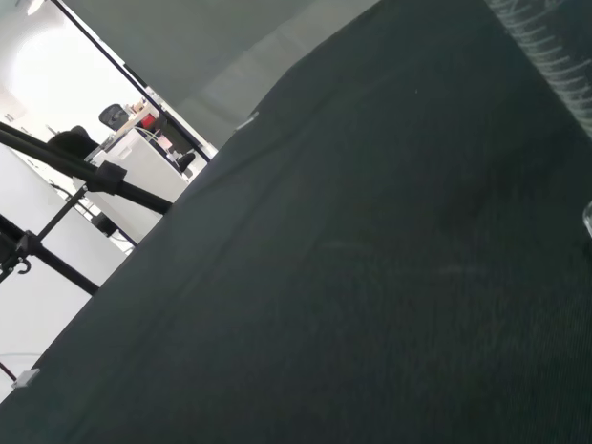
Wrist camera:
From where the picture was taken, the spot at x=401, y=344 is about 197 mm away.
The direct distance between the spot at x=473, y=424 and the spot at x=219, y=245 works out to 299 mm.
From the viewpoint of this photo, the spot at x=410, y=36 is 514 mm away.
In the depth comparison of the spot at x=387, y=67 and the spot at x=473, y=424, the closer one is the spot at x=473, y=424.
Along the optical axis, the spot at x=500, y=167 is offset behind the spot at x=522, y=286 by 61 mm.
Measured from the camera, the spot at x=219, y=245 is 431 mm away.
